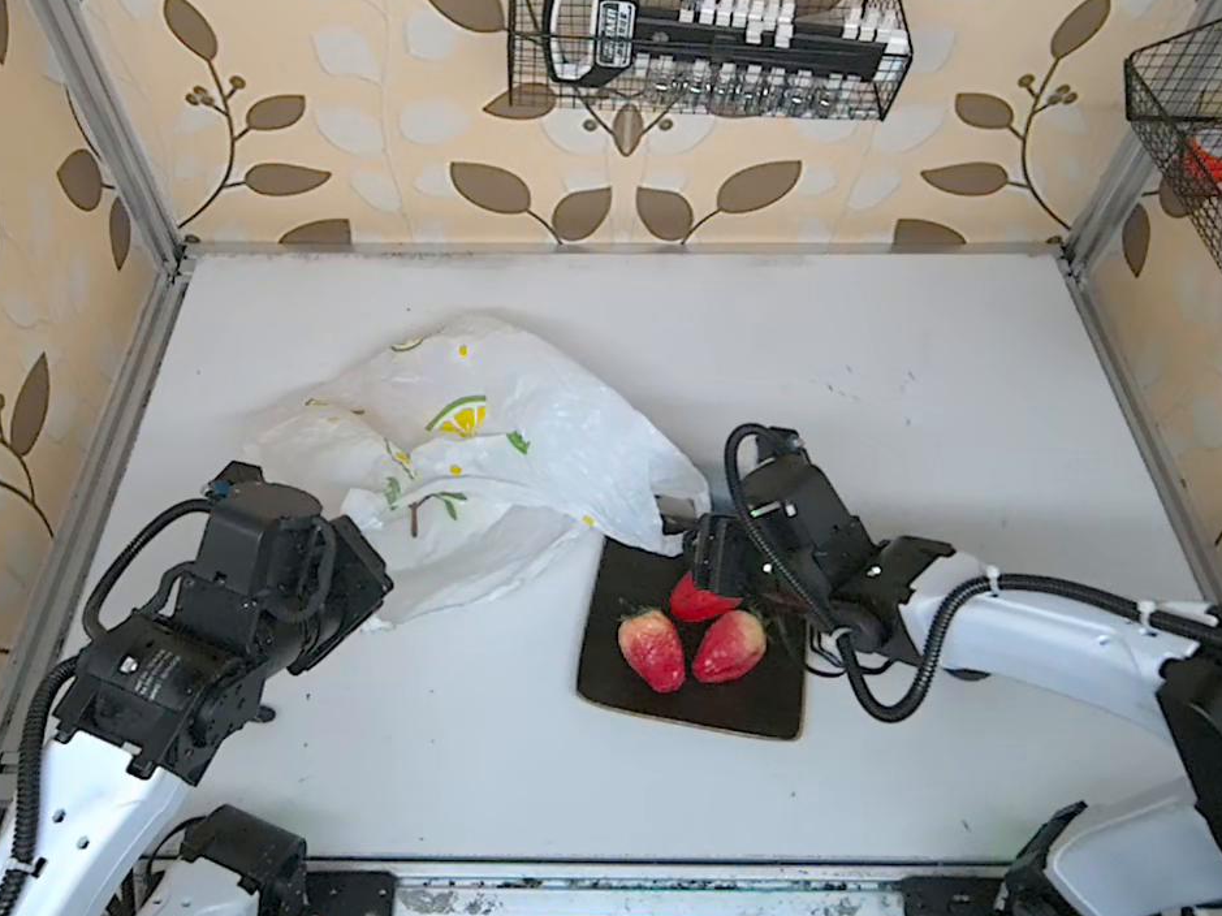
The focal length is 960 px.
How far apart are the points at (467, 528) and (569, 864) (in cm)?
32.5
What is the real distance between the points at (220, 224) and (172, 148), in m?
0.12
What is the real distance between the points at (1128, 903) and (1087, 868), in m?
0.03
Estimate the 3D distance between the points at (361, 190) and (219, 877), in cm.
78.3
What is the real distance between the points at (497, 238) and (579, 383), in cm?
38.9
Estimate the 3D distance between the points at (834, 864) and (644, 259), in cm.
70.4
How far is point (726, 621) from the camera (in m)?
0.87
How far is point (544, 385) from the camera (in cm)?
92.6
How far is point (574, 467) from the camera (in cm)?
90.5
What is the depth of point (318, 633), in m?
0.62
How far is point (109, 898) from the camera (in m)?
0.47
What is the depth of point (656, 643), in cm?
85.3
